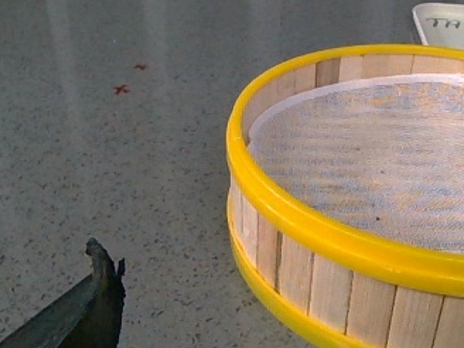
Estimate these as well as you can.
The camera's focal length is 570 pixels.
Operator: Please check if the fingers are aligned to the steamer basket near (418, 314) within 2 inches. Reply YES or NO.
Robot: NO
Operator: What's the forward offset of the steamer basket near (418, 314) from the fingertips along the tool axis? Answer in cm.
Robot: 8.0
